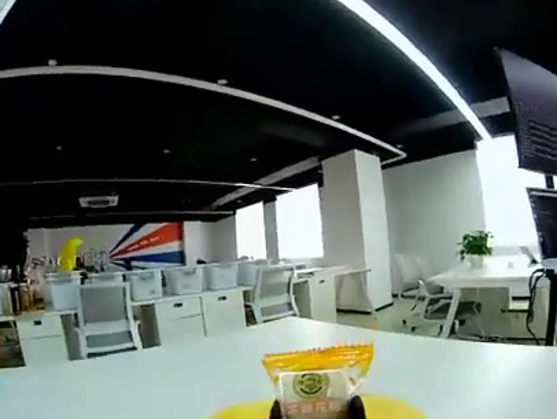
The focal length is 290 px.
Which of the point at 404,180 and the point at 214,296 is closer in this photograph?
the point at 214,296

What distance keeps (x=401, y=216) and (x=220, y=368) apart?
190.36 inches

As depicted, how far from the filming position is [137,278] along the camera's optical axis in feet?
6.448

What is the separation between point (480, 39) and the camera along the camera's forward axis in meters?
1.887

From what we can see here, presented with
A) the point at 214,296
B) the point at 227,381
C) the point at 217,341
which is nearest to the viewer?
the point at 227,381

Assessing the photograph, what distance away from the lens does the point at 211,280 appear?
7.894ft

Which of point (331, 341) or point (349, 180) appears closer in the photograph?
point (331, 341)

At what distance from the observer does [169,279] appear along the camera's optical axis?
7.294 feet

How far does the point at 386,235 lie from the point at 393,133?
1.611 meters

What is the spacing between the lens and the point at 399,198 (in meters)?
4.914

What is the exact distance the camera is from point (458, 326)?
1.917 m

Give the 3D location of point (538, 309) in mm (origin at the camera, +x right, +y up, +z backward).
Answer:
(2251, -771, -1637)

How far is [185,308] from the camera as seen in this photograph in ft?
6.971

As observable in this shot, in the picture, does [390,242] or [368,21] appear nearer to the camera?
[368,21]

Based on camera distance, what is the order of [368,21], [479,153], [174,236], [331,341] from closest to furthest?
[331,341] → [368,21] → [479,153] → [174,236]

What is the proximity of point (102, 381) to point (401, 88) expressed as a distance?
3.606 m

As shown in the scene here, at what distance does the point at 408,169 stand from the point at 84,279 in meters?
5.030

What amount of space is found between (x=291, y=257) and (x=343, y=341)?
493.5 cm

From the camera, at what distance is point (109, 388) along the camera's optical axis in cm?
48.3

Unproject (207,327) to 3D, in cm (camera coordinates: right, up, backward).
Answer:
(-60.6, -94.4, -219.6)

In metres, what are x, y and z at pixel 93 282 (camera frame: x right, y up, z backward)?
(-1.382, -0.460, -1.774)

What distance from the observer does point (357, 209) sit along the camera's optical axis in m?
4.172

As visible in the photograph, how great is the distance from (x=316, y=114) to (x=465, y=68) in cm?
184.0
